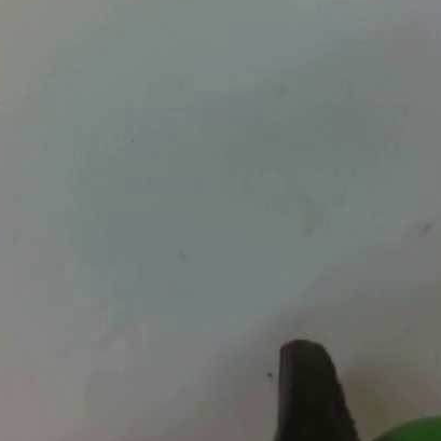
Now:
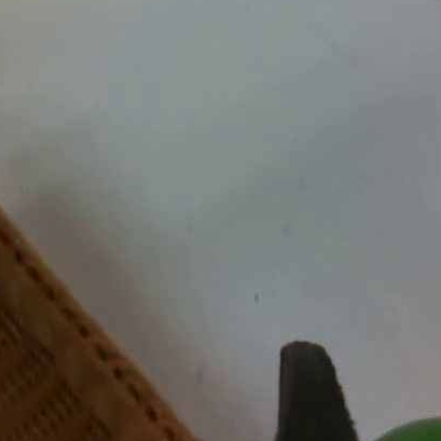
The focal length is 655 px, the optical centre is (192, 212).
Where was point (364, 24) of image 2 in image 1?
out of view
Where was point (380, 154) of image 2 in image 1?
out of view
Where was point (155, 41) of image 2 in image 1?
out of view
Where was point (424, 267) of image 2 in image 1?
out of view
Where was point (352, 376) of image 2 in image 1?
out of view
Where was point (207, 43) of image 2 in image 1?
out of view
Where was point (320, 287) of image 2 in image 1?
out of view
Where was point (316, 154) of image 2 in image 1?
[313, 130]
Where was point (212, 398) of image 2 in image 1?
out of view
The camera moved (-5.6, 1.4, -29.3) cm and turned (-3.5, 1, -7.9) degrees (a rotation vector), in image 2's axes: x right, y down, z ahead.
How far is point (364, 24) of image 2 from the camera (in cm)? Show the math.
Match in image 1: out of view, so can't triangulate
Estimated depth: about 48.7 cm
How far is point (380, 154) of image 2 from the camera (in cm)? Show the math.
Match in image 1: out of view, so can't triangulate
Estimated depth: about 45.8 cm
